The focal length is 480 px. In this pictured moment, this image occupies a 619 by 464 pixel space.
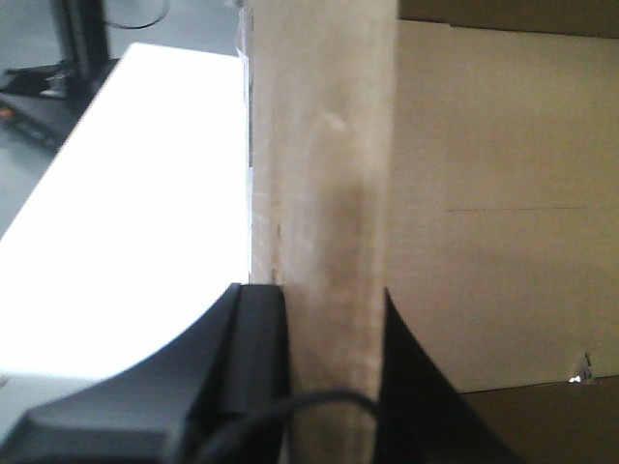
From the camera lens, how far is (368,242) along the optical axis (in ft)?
0.217

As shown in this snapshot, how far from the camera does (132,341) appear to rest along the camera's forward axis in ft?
1.599

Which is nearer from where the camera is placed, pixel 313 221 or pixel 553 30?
pixel 313 221

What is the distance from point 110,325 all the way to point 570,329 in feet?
1.374

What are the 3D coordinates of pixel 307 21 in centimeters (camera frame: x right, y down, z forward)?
(0.2, -3.7, 9.4)

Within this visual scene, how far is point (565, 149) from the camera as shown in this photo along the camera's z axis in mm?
358

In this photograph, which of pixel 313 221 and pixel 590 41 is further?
pixel 590 41

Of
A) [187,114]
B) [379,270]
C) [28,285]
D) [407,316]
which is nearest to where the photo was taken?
[379,270]

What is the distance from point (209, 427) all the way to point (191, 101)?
73.5cm

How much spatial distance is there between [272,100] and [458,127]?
231 mm

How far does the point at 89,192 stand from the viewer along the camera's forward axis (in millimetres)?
600

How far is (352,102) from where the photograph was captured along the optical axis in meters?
0.070

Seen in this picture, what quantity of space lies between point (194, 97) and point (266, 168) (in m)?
0.654

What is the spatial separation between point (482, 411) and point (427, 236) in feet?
0.414

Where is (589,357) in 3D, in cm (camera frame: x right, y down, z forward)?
(22.1, 11.1, 36.3)

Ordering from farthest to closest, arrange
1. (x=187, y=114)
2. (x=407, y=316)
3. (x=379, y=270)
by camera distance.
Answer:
(x=187, y=114) > (x=407, y=316) > (x=379, y=270)

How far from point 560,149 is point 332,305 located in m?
0.347

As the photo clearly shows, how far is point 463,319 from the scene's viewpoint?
1.111 ft

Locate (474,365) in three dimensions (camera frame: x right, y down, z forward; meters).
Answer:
(0.126, 0.111, 0.344)

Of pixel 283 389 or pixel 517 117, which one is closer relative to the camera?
pixel 283 389

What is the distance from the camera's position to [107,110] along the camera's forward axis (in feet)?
2.329

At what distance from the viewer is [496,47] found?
34.2 centimetres

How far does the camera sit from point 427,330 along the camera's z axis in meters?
0.332
